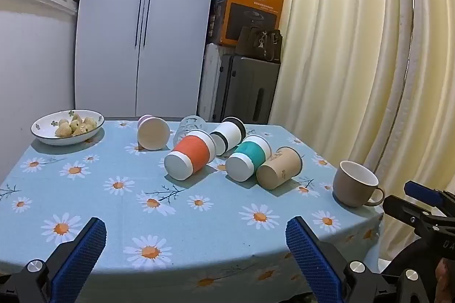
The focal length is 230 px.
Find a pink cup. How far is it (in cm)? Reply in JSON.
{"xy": [153, 132], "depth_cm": 49.3}
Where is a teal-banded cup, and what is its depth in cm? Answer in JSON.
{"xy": [249, 157], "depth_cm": 41.8}
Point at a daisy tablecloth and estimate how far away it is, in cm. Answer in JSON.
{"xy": [123, 205], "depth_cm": 33.4}
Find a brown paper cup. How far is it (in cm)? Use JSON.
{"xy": [279, 167], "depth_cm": 40.4}
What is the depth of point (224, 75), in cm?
143.9
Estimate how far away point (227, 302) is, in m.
0.335
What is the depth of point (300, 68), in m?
1.220
